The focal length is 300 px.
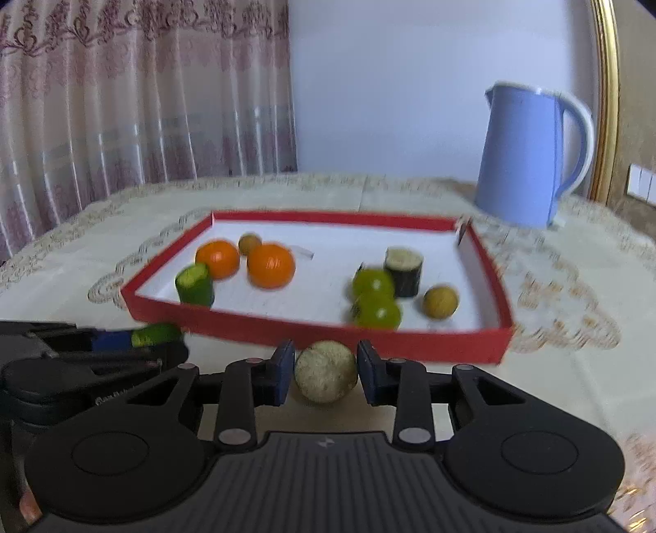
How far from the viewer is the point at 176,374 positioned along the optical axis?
8.2 centimetres

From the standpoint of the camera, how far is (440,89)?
908 mm

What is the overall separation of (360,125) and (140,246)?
1038 millimetres

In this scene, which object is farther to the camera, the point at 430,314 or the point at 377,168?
the point at 377,168

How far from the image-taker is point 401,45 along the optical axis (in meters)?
0.885

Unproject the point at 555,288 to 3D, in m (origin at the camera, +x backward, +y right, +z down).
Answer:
(-0.269, 0.255, 0.017)

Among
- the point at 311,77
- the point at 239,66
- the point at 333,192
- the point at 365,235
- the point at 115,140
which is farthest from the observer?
the point at 311,77

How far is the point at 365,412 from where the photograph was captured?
0.173 meters

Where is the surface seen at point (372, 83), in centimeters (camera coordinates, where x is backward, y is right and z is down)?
(-103.3, 18.8, -74.6)

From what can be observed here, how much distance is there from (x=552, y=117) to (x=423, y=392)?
1.636 feet

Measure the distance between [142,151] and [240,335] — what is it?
0.927 meters

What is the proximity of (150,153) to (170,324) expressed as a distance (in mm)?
927

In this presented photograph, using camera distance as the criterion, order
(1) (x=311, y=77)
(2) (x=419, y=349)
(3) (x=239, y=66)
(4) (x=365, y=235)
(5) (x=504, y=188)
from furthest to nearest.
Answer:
1. (1) (x=311, y=77)
2. (3) (x=239, y=66)
3. (5) (x=504, y=188)
4. (4) (x=365, y=235)
5. (2) (x=419, y=349)

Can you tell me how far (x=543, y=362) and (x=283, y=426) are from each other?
0.199m

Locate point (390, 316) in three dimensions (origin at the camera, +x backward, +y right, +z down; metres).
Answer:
(-0.211, 0.046, 0.030)

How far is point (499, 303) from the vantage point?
0.215 m

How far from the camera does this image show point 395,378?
0.093 m

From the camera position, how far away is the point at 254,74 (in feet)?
3.569

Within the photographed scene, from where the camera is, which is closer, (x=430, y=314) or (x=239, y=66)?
(x=430, y=314)

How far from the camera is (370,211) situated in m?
0.466

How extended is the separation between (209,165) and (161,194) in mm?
485

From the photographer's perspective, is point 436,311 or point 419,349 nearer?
point 419,349

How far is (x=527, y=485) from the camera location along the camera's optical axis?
0.035 metres
